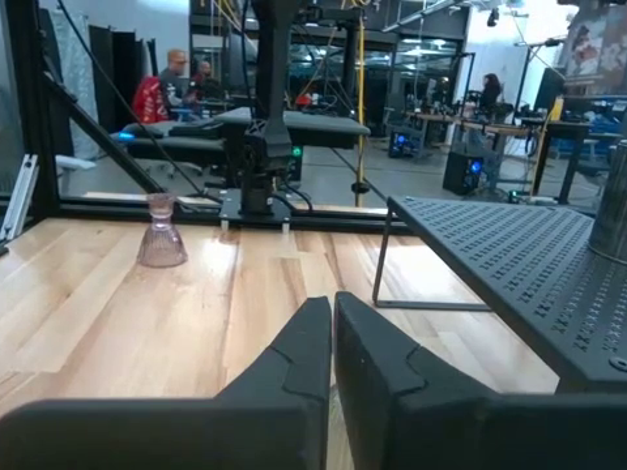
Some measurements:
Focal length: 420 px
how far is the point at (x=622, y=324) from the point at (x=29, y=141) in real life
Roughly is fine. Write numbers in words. seventy-nine centimetres
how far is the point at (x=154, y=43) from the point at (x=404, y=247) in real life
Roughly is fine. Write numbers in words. three hundred sixty-seven centimetres
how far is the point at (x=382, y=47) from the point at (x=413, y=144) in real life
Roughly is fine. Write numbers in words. ninety-six centimetres
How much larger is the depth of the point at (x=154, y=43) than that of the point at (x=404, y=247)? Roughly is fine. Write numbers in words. two hundred eighty-eight centimetres
